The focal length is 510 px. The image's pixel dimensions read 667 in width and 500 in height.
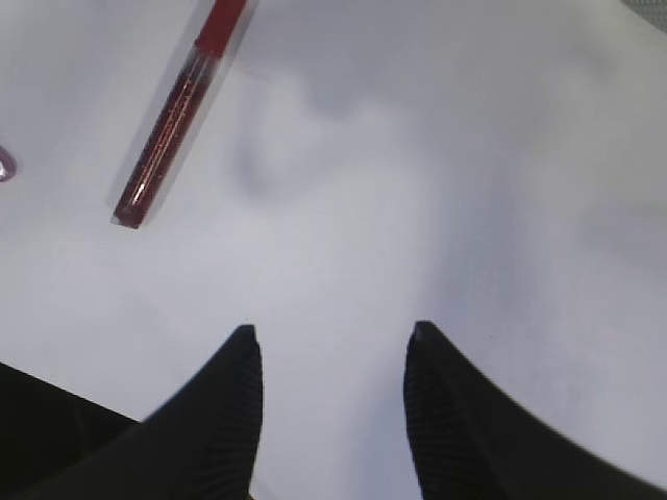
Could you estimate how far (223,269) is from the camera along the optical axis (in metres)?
0.280

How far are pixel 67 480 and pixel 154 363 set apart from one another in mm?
246

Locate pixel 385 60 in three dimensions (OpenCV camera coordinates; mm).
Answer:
(24, -83, 250)

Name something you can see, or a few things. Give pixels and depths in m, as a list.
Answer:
- red glue pen (179, 109): 0.246 m

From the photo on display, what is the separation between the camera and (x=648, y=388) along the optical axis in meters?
0.299

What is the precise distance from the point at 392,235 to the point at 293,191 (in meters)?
0.058

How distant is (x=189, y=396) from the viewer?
0.280 feet

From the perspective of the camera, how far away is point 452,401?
0.084m

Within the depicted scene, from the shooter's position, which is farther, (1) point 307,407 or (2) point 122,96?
(1) point 307,407

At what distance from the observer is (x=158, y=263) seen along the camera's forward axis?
0.913 ft

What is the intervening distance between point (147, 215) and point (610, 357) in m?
0.269

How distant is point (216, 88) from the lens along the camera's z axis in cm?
25.3

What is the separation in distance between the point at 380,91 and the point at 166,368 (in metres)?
0.195

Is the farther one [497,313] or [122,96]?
[497,313]

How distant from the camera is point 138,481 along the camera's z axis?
0.205 feet

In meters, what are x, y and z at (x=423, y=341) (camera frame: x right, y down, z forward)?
(0.018, 0.023, 0.105)

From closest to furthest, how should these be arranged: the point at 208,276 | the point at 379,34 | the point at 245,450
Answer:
the point at 245,450 < the point at 379,34 < the point at 208,276

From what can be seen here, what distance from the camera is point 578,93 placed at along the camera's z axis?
0.255 metres
